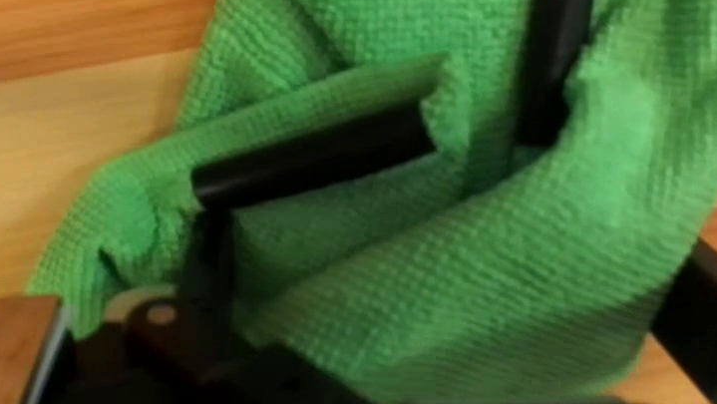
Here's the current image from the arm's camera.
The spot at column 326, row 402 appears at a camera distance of 0.09 m.
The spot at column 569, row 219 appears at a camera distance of 0.13 m.
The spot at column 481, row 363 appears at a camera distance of 0.14 m.
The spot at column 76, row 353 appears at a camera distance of 0.11 m.
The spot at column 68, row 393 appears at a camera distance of 0.10 m.
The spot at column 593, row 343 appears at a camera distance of 0.14 m.
